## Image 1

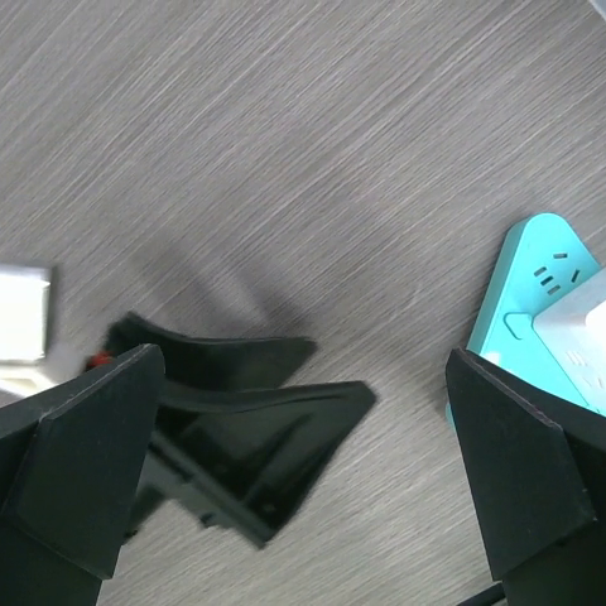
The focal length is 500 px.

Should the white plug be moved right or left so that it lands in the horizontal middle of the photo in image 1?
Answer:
right
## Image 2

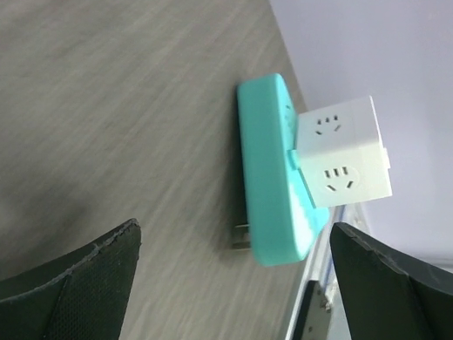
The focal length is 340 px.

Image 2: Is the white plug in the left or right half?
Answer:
right
